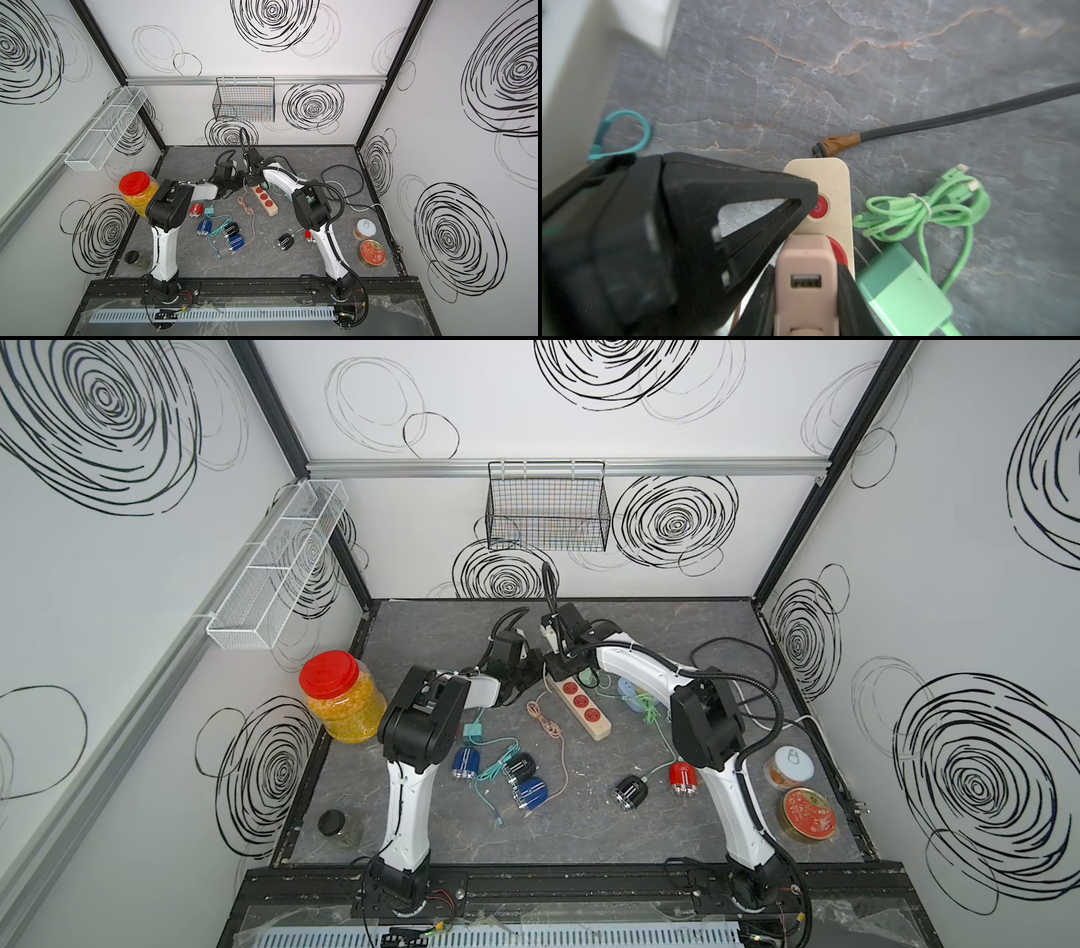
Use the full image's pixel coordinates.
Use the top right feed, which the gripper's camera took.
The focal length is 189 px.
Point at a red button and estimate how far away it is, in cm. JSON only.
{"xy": [819, 206], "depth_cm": 12.6}
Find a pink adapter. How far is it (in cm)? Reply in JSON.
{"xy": [805, 294], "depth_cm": 7.5}
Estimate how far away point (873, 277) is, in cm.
12.4
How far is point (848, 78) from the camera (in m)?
0.161
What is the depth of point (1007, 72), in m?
0.155
